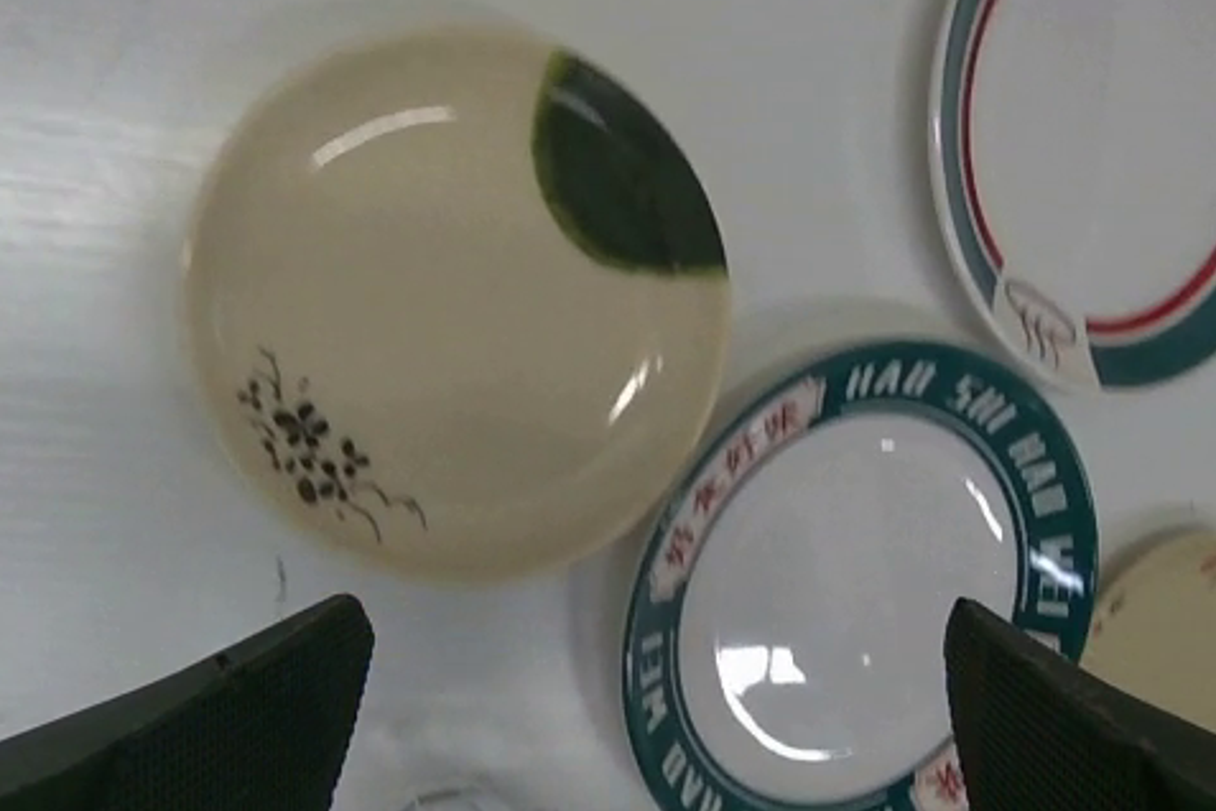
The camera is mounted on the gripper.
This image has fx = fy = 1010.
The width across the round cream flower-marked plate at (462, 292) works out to 14.7 cm.
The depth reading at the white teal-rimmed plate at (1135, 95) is 36.7 cm.
